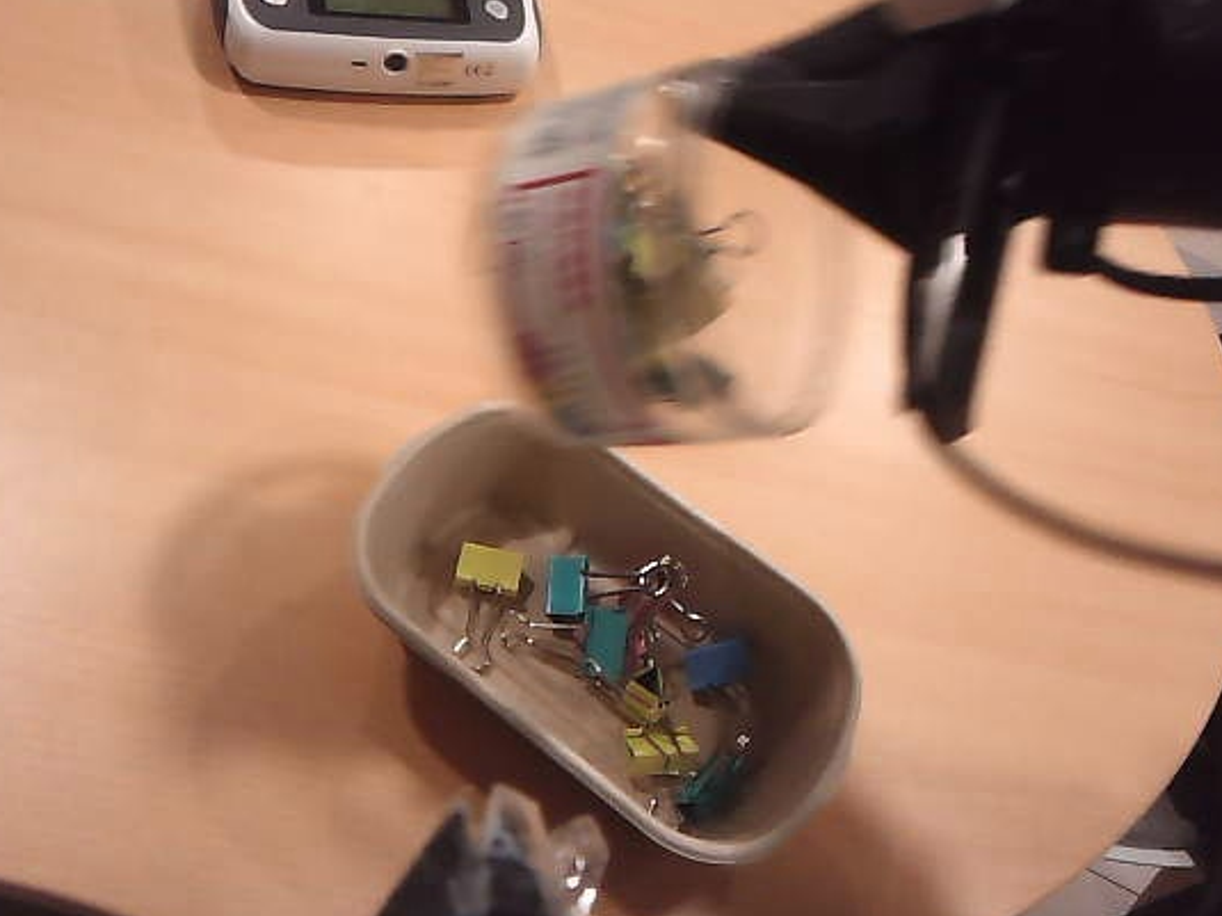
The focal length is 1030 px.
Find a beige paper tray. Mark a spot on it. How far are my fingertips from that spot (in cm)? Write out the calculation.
Where the fingertips would meet: pixel (470, 845), depth ≈ 9.5 cm
Beige paper tray: pixel (489, 478), depth ≈ 42.1 cm
Forward = object depth - fingertip depth = 42.1 - 9.5 = 32.6 cm
Right of the fingertips ≈ -2.4 cm
Down from the fingertips ≈ -1.8 cm
Straight-line distance = sqrt(forward^2 + right^2 + down^2) = sqrt(32.6^2 + (-2.4)^2 + (-1.8)^2) = 32.7 cm
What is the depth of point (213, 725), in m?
0.362
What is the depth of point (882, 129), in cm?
24.6
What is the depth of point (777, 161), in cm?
27.3
